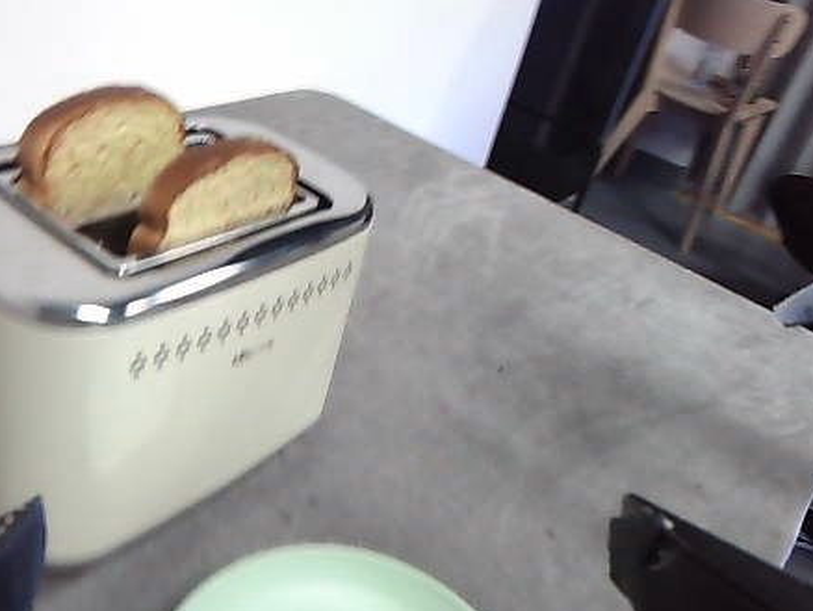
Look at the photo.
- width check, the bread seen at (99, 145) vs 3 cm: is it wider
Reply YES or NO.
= YES
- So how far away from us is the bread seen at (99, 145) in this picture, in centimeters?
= 44.4
